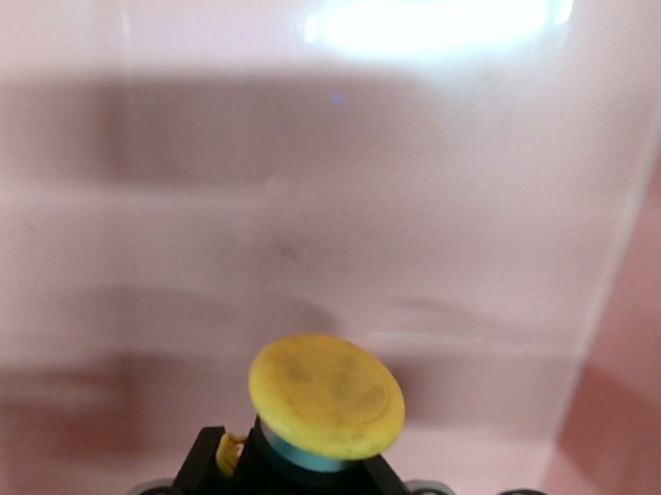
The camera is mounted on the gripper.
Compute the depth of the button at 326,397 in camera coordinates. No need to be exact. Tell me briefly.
Somewhere near 12cm.
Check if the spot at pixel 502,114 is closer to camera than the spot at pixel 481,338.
Yes
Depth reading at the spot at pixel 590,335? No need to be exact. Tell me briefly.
Maybe 17cm.
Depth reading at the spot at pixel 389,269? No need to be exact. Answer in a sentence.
The spot at pixel 389,269 sits about 17cm away.
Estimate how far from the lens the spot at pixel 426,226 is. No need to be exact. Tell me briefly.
16cm from the camera.
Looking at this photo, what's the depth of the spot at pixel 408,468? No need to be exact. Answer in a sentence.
I'd estimate 20cm.
